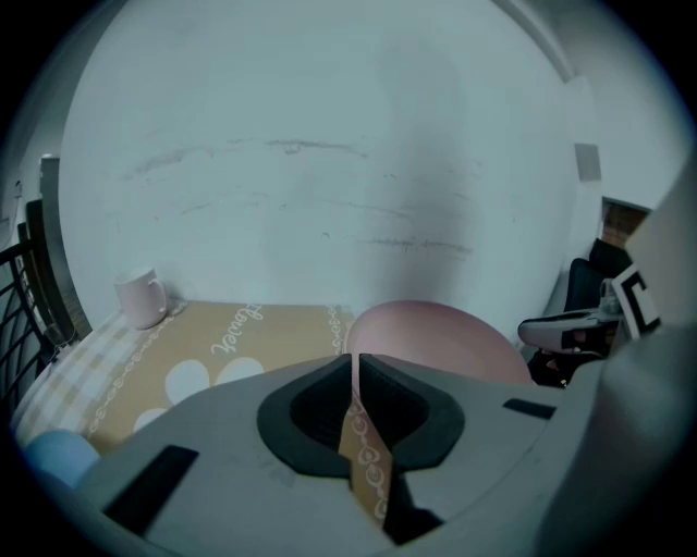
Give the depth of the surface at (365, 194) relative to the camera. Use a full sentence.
From where the picture was taken, the surface at (365, 194) is about 10.4in away.

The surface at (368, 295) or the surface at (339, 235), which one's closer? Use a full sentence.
Out of the surface at (339, 235) and the surface at (368, 295), closest to the camera is the surface at (339, 235).

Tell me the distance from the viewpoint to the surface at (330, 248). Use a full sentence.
The camera depth at the surface at (330, 248) is 11.3in.

